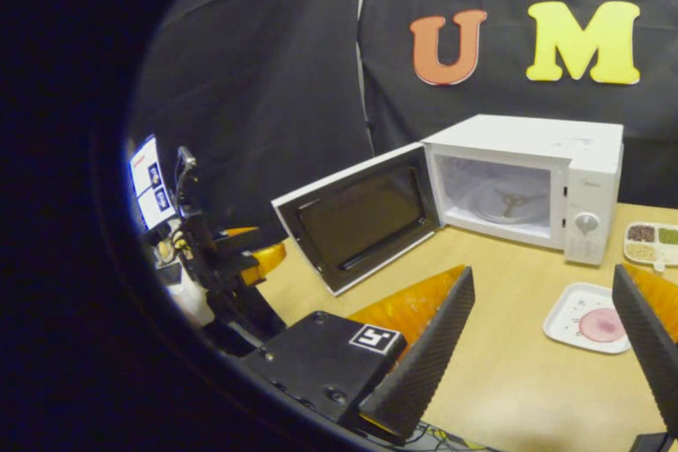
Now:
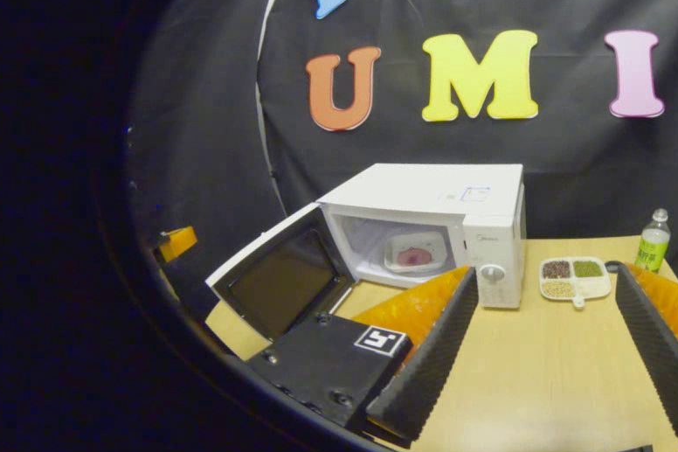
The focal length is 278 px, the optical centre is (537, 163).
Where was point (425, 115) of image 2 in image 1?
[530, 74]
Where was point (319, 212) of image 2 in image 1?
[421, 151]
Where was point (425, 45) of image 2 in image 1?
[531, 11]
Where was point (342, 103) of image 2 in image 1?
[447, 60]
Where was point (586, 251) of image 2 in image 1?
[672, 220]
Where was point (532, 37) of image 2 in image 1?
[634, 9]
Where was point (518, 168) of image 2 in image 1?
[619, 127]
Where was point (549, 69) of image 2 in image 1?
[650, 40]
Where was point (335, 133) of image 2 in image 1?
[438, 87]
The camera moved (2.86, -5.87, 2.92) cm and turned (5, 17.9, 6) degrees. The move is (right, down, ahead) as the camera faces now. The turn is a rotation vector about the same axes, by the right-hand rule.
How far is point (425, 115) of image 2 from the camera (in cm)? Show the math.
Match in image 1: (530, 74)
Lens distortion: too large to triangulate
Depth by eye ≈ 78.7 cm
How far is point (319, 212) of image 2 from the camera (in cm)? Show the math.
Match in image 1: (421, 151)
Lens distortion: too large to triangulate
Depth by eye ≈ 43.2 cm
